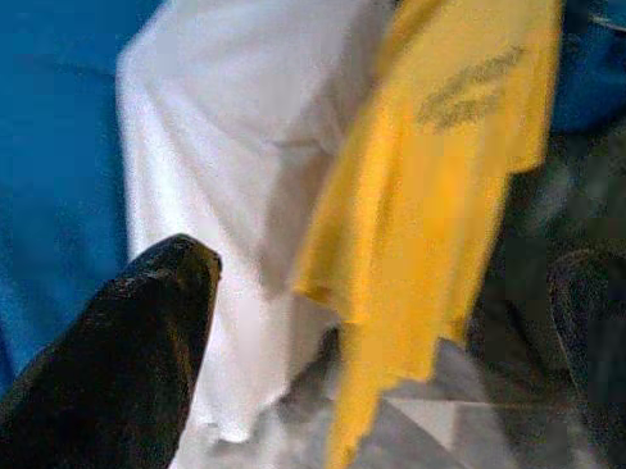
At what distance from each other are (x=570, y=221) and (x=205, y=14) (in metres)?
0.746

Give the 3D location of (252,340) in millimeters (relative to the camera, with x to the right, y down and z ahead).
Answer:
(-71, 123, 608)

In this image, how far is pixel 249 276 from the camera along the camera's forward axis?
1.824 feet

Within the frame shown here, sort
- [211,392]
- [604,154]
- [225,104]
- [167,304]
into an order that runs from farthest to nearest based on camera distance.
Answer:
[604,154] → [211,392] → [225,104] → [167,304]

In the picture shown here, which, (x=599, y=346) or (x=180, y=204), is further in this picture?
(x=180, y=204)

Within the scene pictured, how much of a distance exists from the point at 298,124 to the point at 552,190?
0.580 meters

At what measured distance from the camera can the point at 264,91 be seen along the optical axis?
18.77 inches

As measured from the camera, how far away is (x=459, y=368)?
103.4 centimetres

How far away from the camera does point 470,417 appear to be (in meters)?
0.950

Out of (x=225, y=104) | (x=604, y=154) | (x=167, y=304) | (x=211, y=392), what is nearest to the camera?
(x=167, y=304)

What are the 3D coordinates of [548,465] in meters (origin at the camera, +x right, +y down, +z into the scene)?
(0.417, 0.411, 0.888)

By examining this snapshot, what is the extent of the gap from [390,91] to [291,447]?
678mm

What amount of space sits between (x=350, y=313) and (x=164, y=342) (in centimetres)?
39.3

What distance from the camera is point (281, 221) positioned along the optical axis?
55.9 cm

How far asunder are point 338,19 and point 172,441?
19.28 inches

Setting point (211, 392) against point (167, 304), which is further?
point (211, 392)

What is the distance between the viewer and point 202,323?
3.69 inches

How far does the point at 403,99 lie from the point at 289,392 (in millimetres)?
696

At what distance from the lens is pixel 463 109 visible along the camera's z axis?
0.461 m

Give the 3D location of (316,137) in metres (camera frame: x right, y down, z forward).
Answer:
(0.004, -0.102, 0.554)

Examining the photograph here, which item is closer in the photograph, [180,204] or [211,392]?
[180,204]

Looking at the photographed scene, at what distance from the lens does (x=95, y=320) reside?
0.236ft

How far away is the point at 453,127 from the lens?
46.0cm
